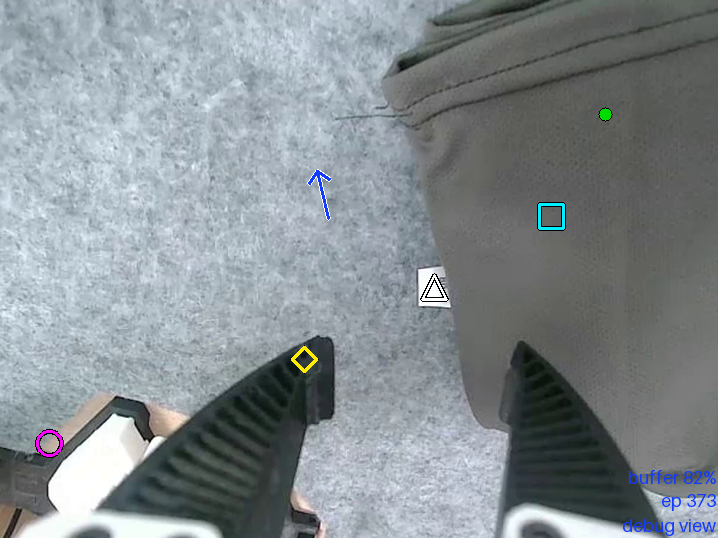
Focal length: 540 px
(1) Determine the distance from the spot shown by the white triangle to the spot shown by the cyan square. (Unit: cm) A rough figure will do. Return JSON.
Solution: {"estimate_cm": 5}
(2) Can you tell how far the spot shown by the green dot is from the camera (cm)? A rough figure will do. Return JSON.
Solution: {"estimate_cm": 15}
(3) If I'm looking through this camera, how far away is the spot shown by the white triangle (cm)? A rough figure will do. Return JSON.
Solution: {"estimate_cm": 19}
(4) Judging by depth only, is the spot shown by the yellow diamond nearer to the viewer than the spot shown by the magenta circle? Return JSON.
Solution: {"estimate": true}
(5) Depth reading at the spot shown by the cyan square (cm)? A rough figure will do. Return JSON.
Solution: {"estimate_cm": 17}
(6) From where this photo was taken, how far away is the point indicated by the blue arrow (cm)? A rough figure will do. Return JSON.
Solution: {"estimate_cm": 20}
